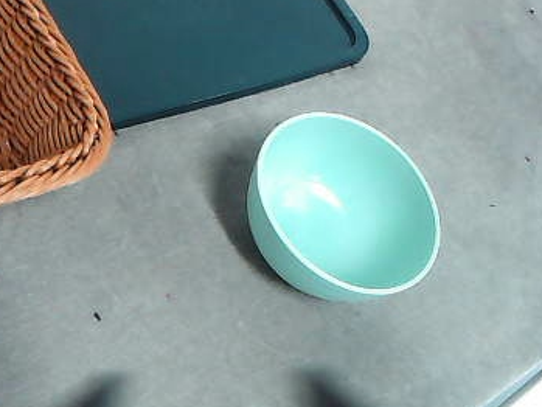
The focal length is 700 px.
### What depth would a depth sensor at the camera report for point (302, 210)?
466 millimetres

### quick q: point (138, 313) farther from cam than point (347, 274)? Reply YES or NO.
NO

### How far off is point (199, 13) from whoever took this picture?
512 millimetres

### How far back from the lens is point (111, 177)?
414 millimetres

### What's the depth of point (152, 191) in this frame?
422 millimetres

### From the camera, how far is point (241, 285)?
419 millimetres

